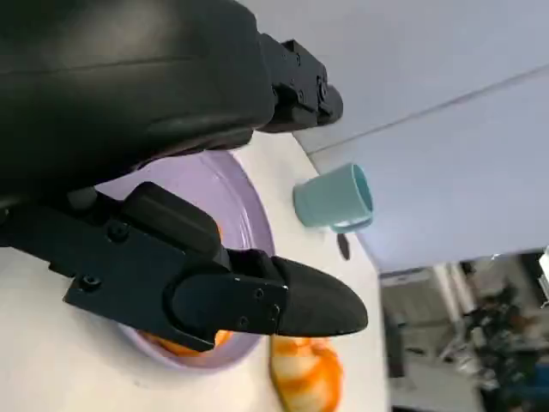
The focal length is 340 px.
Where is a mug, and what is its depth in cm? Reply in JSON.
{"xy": [334, 197], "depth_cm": 44.2}
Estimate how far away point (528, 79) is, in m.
0.435
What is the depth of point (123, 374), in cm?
19.8
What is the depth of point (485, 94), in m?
0.458
